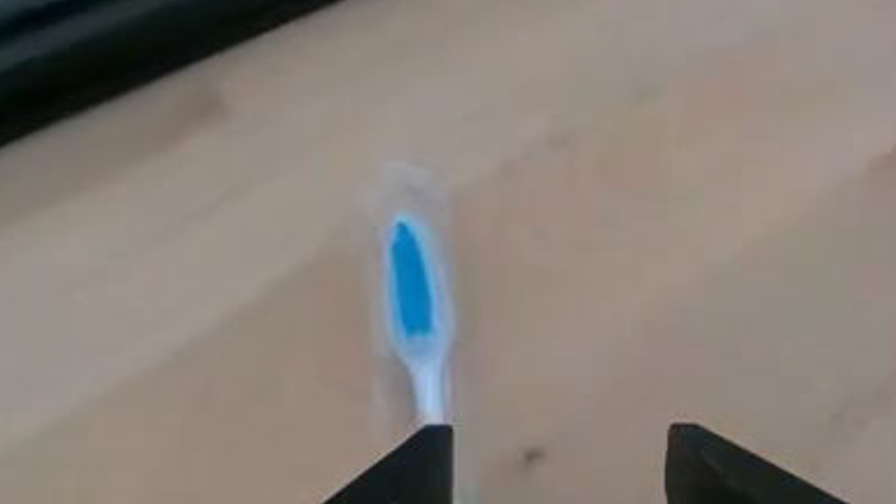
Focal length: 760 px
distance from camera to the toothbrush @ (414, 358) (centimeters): 15.2
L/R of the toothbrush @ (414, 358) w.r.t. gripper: left
